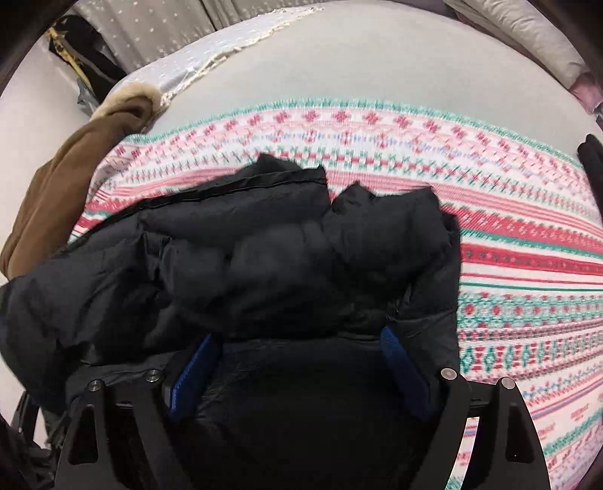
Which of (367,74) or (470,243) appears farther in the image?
(367,74)

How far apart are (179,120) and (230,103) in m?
0.106

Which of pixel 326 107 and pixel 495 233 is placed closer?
pixel 495 233

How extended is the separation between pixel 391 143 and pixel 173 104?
1.504ft

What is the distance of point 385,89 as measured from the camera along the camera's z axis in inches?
8.97

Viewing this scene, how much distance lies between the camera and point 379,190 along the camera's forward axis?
6.75 inches

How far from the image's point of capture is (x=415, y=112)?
198mm

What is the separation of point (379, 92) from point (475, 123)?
0.131 m

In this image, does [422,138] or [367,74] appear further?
[367,74]

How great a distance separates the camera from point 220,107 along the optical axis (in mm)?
283

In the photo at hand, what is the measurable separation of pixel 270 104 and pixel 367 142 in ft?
0.505

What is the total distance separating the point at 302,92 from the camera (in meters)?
0.252

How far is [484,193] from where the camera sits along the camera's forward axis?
15.1 cm

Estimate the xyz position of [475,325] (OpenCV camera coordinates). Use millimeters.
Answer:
(119, 42, 120)

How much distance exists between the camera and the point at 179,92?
371 millimetres

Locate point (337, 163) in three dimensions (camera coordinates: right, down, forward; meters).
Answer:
(0.032, -0.089, 0.189)

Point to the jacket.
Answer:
(263, 256)

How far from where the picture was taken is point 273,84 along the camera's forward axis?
0.911ft
